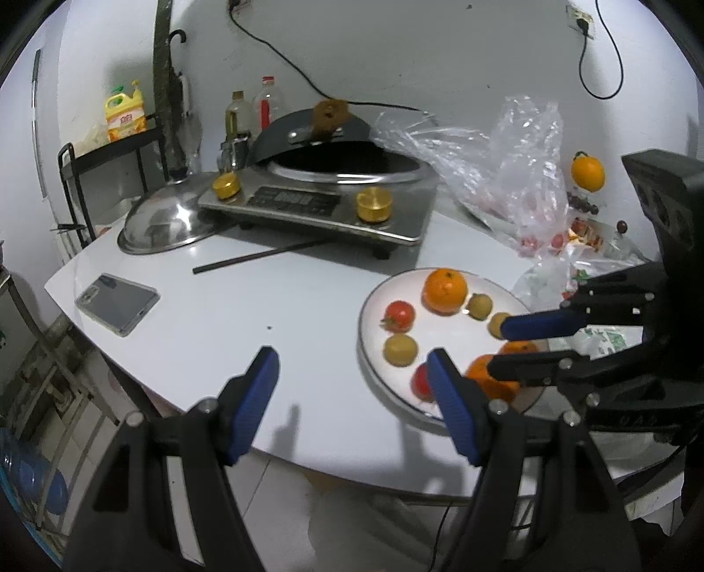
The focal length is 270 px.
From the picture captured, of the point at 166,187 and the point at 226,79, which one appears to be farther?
the point at 226,79

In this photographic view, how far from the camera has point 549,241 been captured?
0.373 metres

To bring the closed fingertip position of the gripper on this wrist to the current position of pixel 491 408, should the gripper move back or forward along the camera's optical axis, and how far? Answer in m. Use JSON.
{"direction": "back", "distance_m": 0.060}

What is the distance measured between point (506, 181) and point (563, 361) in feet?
1.190

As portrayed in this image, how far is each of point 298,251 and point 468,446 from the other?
32.7 cm

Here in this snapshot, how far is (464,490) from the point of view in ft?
0.429

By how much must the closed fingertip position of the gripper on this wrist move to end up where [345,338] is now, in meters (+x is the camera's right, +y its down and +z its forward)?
(-0.004, 0.015, 0.113)

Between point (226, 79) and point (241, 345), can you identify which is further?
point (226, 79)

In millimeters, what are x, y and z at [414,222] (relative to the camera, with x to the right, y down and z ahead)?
(69, -66, 281)

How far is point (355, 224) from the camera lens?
0.938 ft

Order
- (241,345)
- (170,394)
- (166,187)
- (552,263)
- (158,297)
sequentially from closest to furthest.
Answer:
(170,394) → (241,345) → (158,297) → (552,263) → (166,187)

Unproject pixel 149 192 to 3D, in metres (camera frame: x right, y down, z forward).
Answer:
(-0.415, -0.191, 0.420)

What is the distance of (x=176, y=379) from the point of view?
192mm

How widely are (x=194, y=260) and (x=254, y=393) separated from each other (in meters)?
0.322

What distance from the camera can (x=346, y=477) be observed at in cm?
14.4

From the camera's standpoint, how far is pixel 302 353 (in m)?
0.228

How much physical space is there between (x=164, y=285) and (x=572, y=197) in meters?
0.845

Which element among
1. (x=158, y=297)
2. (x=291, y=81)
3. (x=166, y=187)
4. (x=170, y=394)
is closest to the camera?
(x=170, y=394)

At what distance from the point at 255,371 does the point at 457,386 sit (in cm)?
7.5

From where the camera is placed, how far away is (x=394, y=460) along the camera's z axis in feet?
0.504

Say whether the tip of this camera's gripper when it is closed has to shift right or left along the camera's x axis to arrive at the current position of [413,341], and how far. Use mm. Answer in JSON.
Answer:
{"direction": "right", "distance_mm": 50}

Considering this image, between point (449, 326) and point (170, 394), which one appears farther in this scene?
point (449, 326)

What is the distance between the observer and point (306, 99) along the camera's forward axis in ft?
2.025

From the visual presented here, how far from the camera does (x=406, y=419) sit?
0.180 meters

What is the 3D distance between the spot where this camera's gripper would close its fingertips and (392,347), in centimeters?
7.9

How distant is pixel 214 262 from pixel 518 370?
1.182 ft

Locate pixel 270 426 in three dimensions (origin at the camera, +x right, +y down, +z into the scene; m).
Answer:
(-0.058, 0.103, 0.171)
